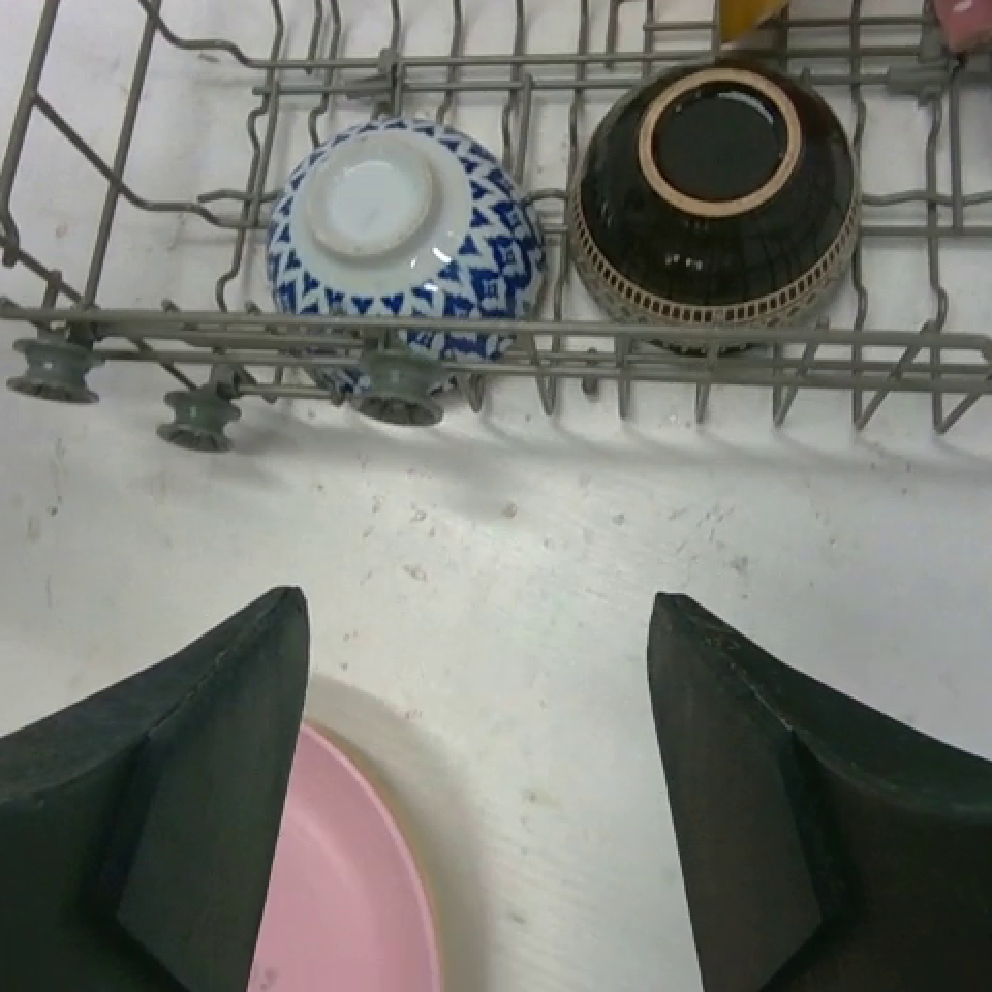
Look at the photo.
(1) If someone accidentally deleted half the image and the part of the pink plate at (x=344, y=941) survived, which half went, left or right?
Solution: right
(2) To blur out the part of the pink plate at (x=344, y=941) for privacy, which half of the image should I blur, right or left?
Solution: left
